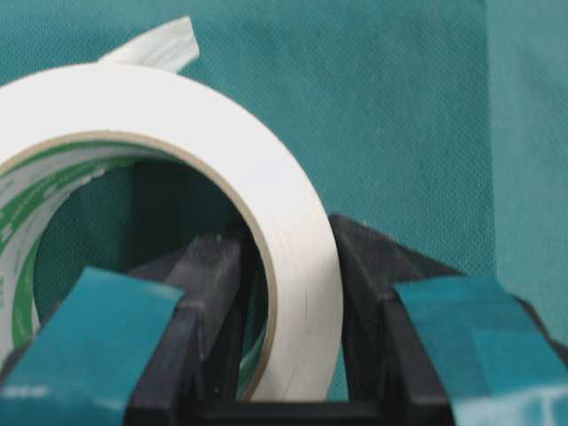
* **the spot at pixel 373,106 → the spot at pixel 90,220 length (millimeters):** 83
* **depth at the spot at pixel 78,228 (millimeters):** 153
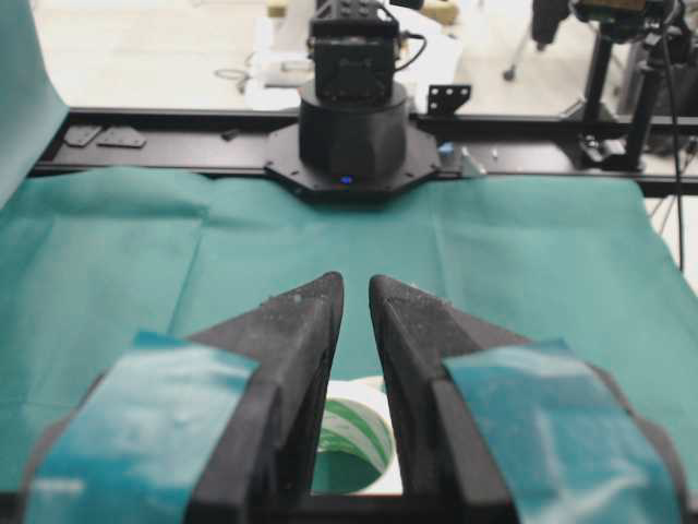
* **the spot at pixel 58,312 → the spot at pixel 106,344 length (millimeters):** 65
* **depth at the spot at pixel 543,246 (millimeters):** 676
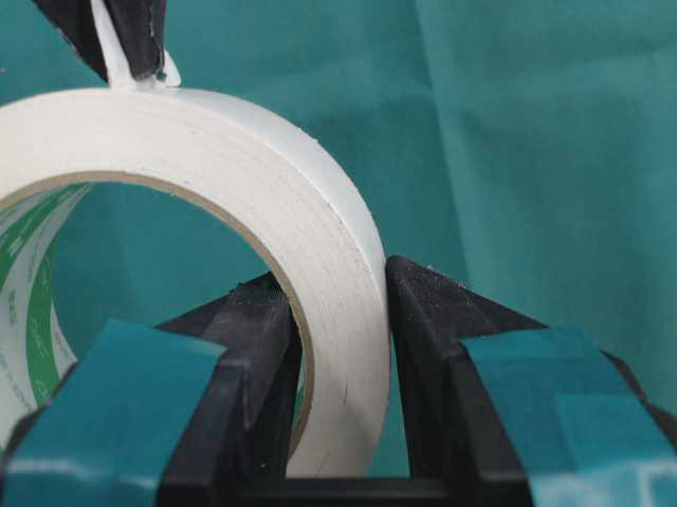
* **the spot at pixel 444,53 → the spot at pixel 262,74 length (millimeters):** 88
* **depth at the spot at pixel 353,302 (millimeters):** 124
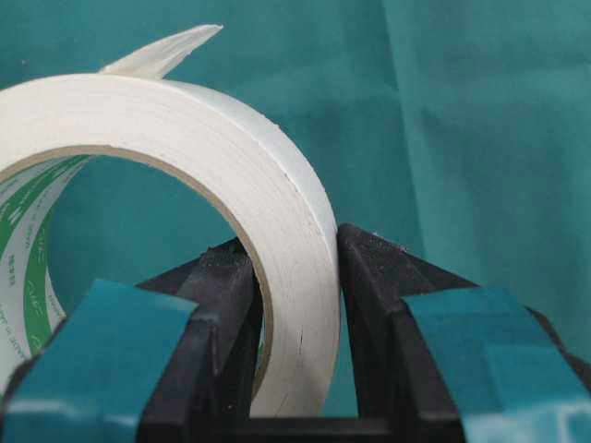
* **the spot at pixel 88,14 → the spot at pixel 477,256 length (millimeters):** 276
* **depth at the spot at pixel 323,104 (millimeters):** 354
